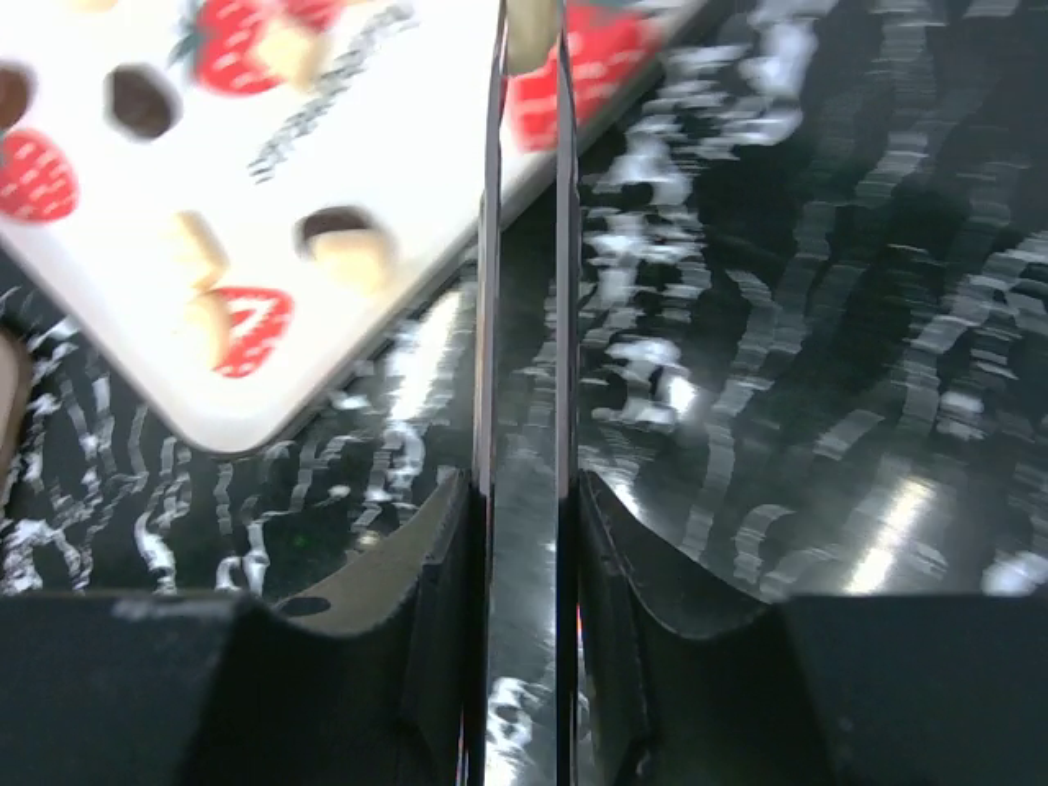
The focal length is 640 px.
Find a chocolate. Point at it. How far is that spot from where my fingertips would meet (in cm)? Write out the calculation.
Where the fingertips would meet: pixel (522, 483), depth: about 14.9 cm
Chocolate: pixel (143, 107), depth: about 31.4 cm
Ahead = object depth - fingertip depth = 31.4 - 14.9 = 16.5 cm
Right of the fingertips: about -19.0 cm
Down from the fingertips: about -16.4 cm
Total distance = sqrt(ahead^2 + right^2 + down^2) = sqrt(16.5^2 + (-19.0)^2 + (-16.4)^2) = 30.0 cm
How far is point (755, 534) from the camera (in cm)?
30.3
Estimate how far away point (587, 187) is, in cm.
29.0
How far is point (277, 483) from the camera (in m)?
0.341
